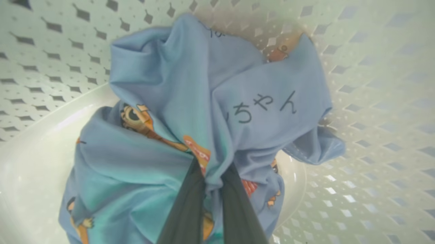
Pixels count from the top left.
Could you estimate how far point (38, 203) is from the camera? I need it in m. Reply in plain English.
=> The camera is 0.113 m from point (38, 203).
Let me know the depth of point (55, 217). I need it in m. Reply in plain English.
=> Looks like 0.118 m.
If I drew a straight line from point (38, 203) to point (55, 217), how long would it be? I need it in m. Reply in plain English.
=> That's roughly 0.016 m.
